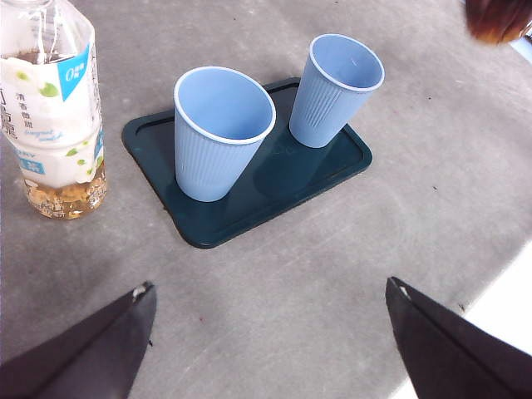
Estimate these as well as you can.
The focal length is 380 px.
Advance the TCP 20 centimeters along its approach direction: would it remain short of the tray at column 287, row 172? yes
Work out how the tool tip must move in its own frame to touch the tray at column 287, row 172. right 1.6 centimeters; down 5.0 centimeters; forward 31.0 centimeters
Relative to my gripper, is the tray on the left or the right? right
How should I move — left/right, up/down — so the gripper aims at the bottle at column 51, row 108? left 12.9 centimeters; up 4.4 centimeters
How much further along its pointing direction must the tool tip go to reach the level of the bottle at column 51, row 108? ~12.0 centimeters
